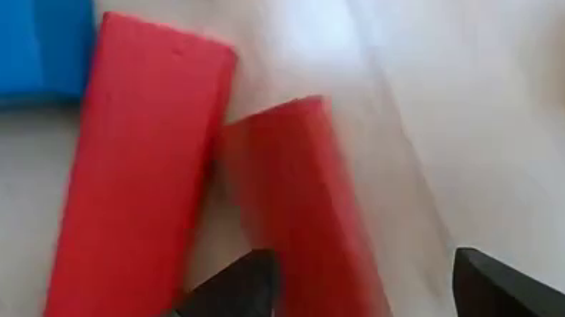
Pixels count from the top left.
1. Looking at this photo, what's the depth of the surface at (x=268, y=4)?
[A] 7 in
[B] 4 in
[B]
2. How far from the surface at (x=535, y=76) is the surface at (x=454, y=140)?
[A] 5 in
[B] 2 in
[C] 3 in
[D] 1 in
[D]
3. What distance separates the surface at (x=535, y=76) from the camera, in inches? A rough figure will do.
4 in
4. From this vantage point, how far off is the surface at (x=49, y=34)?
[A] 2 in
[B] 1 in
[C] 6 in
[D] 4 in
[D]
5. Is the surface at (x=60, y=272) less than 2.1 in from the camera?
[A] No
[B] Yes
[A]
